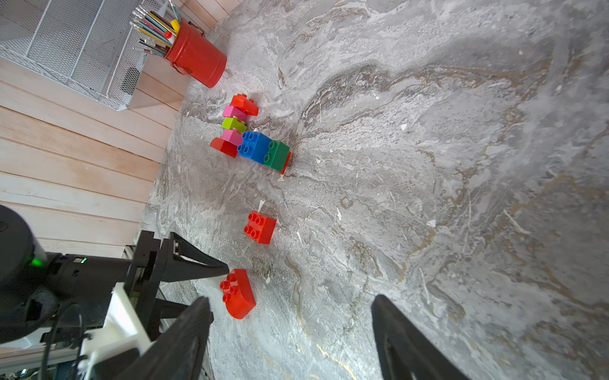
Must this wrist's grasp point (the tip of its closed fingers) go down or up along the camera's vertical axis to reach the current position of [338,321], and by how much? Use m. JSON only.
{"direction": "down", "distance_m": 0.065}

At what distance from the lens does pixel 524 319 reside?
12.6 centimetres

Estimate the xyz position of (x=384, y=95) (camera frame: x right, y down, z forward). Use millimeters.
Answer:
(98, -91, 225)

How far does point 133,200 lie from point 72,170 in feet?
0.527

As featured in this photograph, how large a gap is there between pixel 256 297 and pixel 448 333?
20.1 cm

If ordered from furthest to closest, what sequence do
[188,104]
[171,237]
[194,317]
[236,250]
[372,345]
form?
[188,104] → [236,250] → [171,237] → [372,345] → [194,317]

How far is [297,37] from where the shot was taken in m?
0.364

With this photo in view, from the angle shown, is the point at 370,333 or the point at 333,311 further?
the point at 333,311

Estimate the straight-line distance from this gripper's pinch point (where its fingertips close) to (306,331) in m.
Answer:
0.147

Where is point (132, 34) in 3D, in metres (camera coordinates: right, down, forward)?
(-0.423, -0.377, 0.563)

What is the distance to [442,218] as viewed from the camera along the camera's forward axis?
16.4 centimetres

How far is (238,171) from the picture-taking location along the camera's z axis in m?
0.380

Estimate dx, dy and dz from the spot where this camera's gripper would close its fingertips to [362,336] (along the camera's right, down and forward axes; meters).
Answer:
(0.059, 0.068, 0.085)

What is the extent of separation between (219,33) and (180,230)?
0.566 metres

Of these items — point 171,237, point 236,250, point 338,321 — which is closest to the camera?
point 338,321

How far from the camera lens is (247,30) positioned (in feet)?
1.690

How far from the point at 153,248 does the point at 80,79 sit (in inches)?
22.59

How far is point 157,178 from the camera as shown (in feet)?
2.281

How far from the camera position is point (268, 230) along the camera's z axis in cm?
27.6

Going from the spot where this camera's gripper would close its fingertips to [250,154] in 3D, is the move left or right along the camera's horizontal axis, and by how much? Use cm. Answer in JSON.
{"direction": "left", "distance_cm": 5.2}

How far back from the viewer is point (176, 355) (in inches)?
2.72

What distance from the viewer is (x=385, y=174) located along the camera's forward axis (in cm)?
20.3

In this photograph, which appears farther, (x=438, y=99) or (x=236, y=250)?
(x=236, y=250)

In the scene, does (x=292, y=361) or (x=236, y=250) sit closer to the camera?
(x=292, y=361)

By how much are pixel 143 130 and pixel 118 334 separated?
678 millimetres

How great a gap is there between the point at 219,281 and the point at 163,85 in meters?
0.645

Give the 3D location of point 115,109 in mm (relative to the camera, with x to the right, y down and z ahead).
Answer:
(-478, -196, 576)
